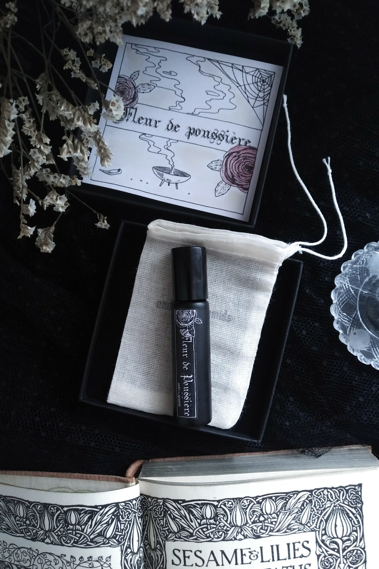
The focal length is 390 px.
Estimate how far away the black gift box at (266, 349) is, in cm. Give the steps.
Edge pixels: (147, 226), (103, 408)
Actual size ≈ 10.5 cm
Size in the image = √((147 - 103)² + (408 - 226)²) = 187 px
Depth = focal length × actual size / size in the image = 390 × 10.5 / 187 = 21.9 cm
